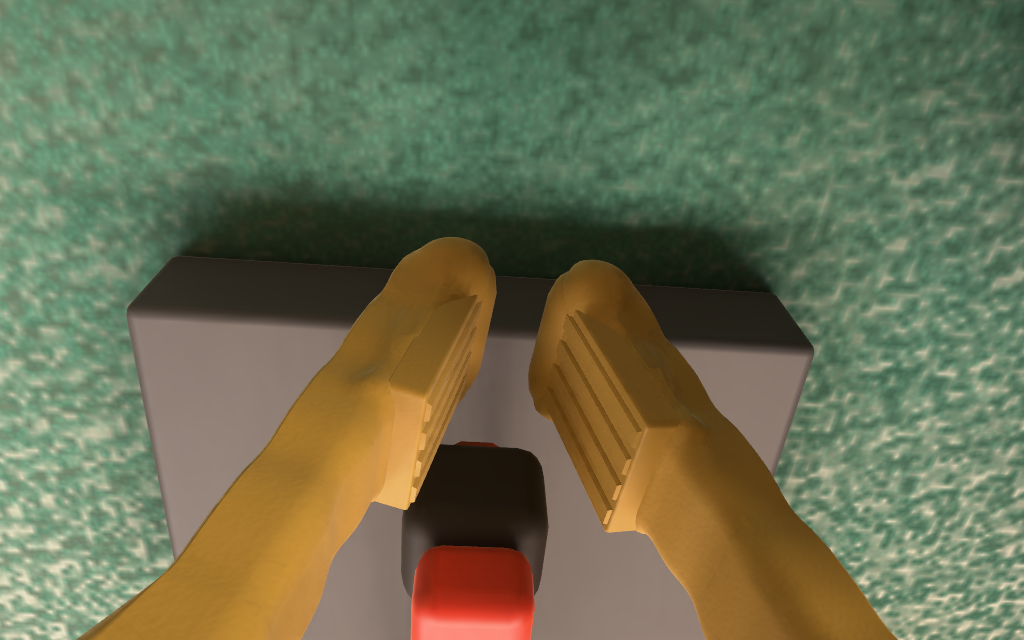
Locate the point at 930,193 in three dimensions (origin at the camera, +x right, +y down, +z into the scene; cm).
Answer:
(10.6, -3.2, 18.8)

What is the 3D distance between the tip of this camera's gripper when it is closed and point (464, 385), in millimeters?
16

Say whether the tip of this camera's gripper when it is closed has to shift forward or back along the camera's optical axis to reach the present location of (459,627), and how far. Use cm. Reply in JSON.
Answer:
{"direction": "back", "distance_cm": 3.1}

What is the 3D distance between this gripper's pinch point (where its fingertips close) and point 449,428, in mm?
57

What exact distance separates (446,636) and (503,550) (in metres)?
0.015

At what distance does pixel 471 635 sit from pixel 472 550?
1.2cm

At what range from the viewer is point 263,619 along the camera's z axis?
6.8 centimetres

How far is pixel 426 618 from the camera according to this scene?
4.13 inches

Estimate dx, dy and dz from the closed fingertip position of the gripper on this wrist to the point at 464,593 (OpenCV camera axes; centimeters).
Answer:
(-0.7, 3.9, -3.0)

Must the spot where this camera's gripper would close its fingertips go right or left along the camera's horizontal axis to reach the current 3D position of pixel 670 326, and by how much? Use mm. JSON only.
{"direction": "right", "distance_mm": 38}

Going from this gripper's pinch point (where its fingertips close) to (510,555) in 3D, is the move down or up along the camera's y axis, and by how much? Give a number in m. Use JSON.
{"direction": "down", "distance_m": 0.036}

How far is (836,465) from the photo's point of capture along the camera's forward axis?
0.231 m

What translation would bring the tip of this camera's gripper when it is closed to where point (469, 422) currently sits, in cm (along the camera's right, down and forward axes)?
(-1.0, 2.5, 4.7)

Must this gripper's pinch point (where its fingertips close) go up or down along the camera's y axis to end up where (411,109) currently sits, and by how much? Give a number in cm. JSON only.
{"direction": "up", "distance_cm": 4.9}

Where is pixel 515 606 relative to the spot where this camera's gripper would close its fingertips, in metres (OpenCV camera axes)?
(0.001, 0.041, -0.030)

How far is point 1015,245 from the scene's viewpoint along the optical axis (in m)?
0.196

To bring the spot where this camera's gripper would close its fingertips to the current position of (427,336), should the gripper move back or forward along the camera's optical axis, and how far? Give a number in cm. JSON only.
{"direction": "back", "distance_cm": 3.0}

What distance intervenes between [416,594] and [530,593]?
1.7cm

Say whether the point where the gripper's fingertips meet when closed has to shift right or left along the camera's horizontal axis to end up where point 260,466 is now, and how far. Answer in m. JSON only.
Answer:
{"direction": "left", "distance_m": 0.027}

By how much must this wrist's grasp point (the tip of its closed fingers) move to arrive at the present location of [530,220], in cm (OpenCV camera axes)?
(0.5, -2.5, 5.3)
